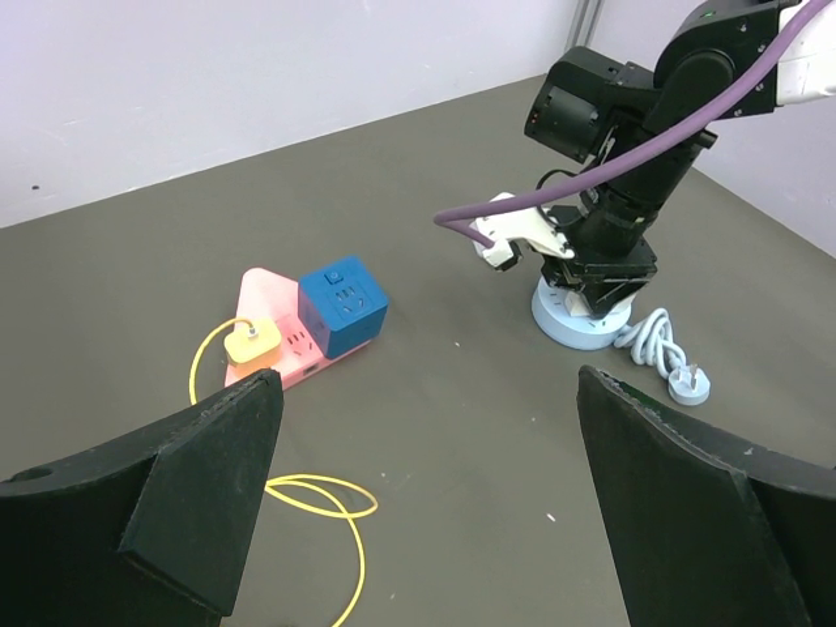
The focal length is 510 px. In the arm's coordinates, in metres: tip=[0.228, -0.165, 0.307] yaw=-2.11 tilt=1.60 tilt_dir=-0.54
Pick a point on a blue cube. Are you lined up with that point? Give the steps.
Blue cube: at (344, 306)
Spot straight below the gripper: (397, 607)
Offset right in the picture: about -0.057 m
Offset up in the picture: about 0.204 m
Picture right, in the arm's axes = (cos(yaw), sin(yaw)) = (cos(-2.11), sin(-2.11)) = (-0.513, -0.858)
Picture up, in the arm's axes = (-sin(yaw), cos(yaw)) = (0.858, -0.513)
Move = offset right * picture right + offset up * picture up = -0.057 * (-0.513, -0.858) + 0.204 * (0.858, -0.513) = (0.204, -0.056) m
New position = tip + move = (0.228, -0.165) + (0.204, -0.056) = (0.432, -0.221) m
Distance to move = sqrt(0.204^2 + (-0.056)^2) = 0.212 m
Lined up (within 0.02 m)? 0.212 >= 0.02, so no
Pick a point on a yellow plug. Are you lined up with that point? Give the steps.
Yellow plug: at (254, 346)
Spot straight below the gripper: (397, 607)
Offset right in the picture: about -0.125 m
Offset up in the picture: about 0.166 m
Picture right, in the arm's axes = (cos(yaw), sin(yaw)) = (cos(-2.11), sin(-2.11)) = (-0.513, -0.858)
Picture up, in the arm's axes = (-sin(yaw), cos(yaw)) = (0.858, -0.513)
Move = offset right * picture right + offset up * picture up = -0.125 * (-0.513, -0.858) + 0.166 * (0.858, -0.513) = (0.207, 0.022) m
New position = tip + move = (0.228, -0.165) + (0.207, 0.022) = (0.435, -0.143) m
Distance to move = sqrt(0.207^2 + 0.022^2) = 0.208 m
Lined up (within 0.02 m)? 0.208 >= 0.02, so no
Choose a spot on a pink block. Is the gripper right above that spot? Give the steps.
Pink block: at (268, 294)
Spot straight below the gripper: (397, 607)
Offset right in the picture: about -0.134 m
Offset up in the picture: about 0.248 m
Picture right, in the arm's axes = (cos(yaw), sin(yaw)) = (cos(-2.11), sin(-2.11)) = (-0.513, -0.858)
Picture up, in the arm's axes = (-sin(yaw), cos(yaw)) = (0.858, -0.513)
Move = offset right * picture right + offset up * picture up = -0.134 * (-0.513, -0.858) + 0.248 * (0.858, -0.513) = (0.282, -0.012) m
New position = tip + move = (0.228, -0.165) + (0.282, -0.012) = (0.510, -0.177) m
Distance to move = sqrt(0.282^2 + (-0.012)^2) = 0.282 m
Lined up (within 0.02 m)? 0.282 >= 0.02, so no
